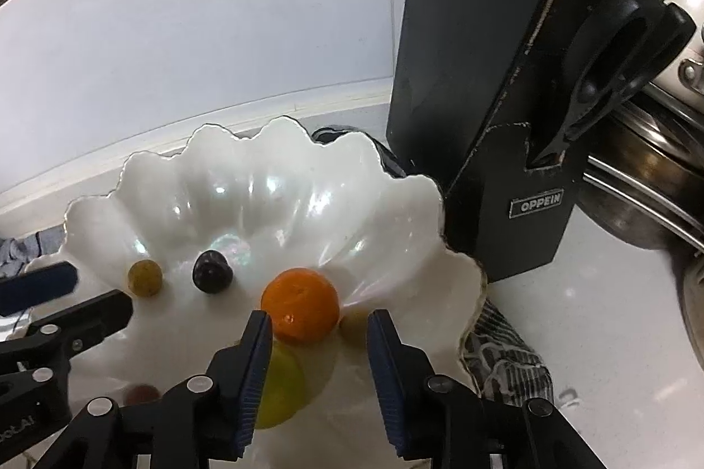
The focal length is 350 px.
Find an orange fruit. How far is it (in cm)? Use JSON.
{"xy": [300, 301], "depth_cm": 18.1}
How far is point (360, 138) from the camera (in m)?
0.221
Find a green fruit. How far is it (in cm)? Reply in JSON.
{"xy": [285, 395], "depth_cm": 14.4}
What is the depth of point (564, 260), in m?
0.217
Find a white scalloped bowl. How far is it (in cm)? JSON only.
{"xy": [278, 201], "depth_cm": 25.2}
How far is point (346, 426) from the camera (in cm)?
15.4
